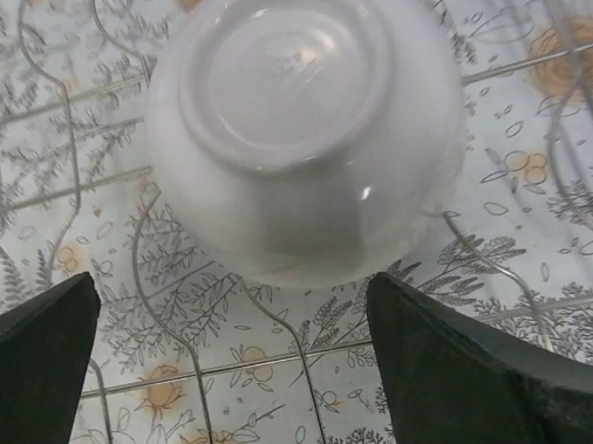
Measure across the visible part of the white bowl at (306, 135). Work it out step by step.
Real size ~ 9.4 cm
Edge pixels: (153, 163), (461, 86)
Apparent size = sqrt((461 - 153)**2 + (163 - 86)**2) = 317 px
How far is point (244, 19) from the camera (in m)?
0.14
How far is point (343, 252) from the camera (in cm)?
14.2
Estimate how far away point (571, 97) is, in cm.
21.5
